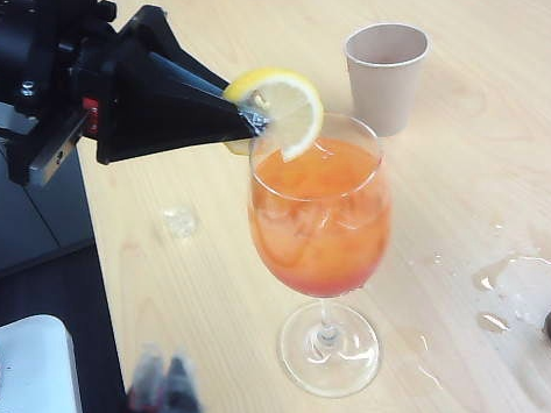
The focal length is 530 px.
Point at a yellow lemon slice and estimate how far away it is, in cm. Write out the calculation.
Location: (283, 94)
Edge pixels: (251, 72), (315, 139)
Apparent span = √((315 - 251)² + (139 - 72)²) = 93 px
Physical span ≈ 4.7 cm
Depth = focal length · physical span / apparent span = 530 · 4.7 / 93 = 26.8 cm
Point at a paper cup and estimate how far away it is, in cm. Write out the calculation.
Location: (385, 52)
Edge pixels: (386, 23), (386, 135)
Apparent span = 135 - 23 = 112 px
Physical span ≈ 11.0 cm
Depth = focal length · physical span / apparent span = 530 · 11.0 / 112 = 52.1 cm
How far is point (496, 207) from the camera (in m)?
0.455
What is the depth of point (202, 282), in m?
0.454
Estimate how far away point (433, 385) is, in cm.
36.1
